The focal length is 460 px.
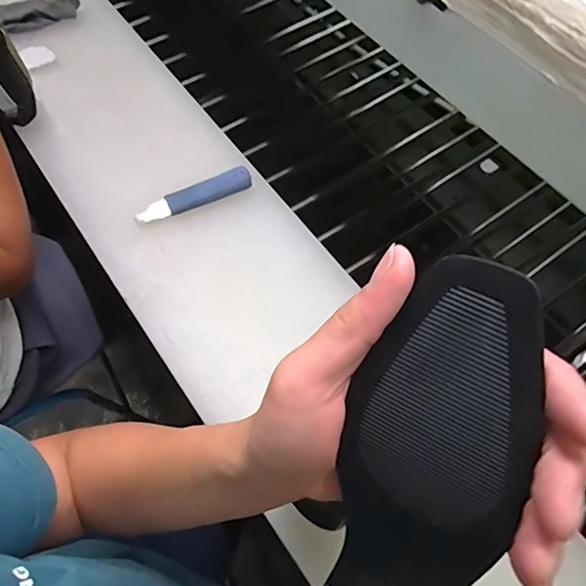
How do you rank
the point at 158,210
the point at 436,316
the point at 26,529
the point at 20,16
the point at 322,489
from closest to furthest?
the point at 436,316
the point at 322,489
the point at 26,529
the point at 158,210
the point at 20,16

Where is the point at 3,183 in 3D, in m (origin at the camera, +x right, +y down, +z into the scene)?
(-0.296, -0.111, 0.459)

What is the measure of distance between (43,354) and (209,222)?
0.324 m

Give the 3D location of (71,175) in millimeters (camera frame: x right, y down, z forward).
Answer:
(-297, -156, 608)

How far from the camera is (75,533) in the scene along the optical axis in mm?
329

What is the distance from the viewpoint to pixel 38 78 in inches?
27.26

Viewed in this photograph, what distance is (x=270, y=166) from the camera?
708 millimetres

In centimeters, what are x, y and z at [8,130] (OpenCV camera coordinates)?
(-39.4, -22.4, 62.7)

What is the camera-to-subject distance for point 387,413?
0.641 feet

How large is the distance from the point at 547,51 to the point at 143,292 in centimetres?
44.3

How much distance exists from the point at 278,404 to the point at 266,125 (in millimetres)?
647

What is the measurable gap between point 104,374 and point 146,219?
0.762 meters

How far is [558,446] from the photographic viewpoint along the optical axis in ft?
0.536

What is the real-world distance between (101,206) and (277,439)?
1.605 feet

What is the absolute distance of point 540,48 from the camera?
0.293 m

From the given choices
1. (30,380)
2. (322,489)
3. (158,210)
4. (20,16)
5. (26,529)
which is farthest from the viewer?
(20,16)

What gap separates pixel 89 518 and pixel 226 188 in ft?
1.367

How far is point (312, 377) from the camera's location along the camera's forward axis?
18.8 cm

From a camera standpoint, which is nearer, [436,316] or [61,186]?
[436,316]

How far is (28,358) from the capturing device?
638 millimetres

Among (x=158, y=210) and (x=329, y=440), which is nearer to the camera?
(x=329, y=440)

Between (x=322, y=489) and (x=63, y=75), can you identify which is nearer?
(x=322, y=489)

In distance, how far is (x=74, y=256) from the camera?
2.519ft
